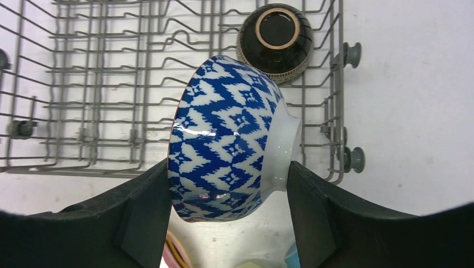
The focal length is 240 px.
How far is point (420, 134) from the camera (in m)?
0.34
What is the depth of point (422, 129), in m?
0.34
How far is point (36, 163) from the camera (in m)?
0.39
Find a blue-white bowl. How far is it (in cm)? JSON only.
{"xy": [236, 131], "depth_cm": 11.8}
